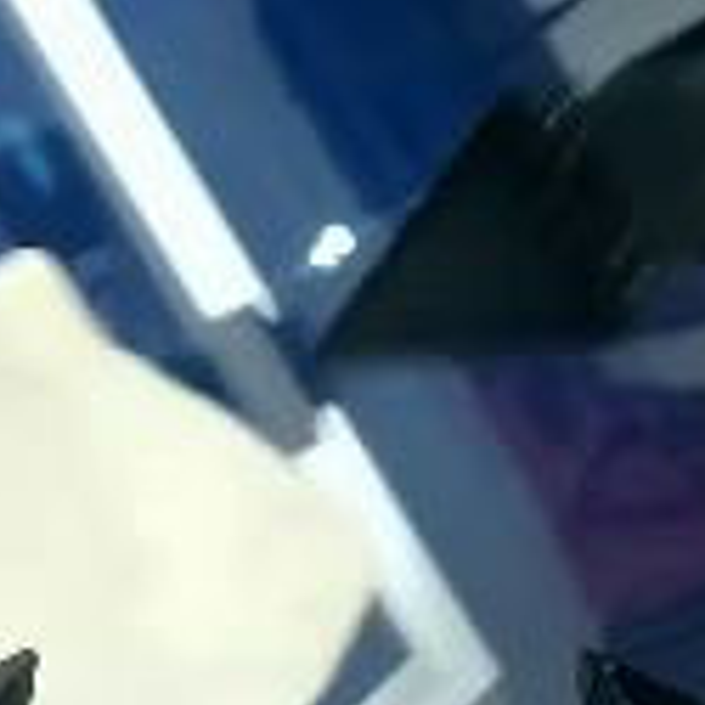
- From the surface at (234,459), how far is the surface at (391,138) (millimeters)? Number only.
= 142
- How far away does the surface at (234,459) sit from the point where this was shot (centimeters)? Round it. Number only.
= 37
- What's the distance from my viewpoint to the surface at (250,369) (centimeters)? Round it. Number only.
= 39
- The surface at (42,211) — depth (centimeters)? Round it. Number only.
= 36
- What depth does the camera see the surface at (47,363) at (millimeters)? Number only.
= 343
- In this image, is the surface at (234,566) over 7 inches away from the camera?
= yep
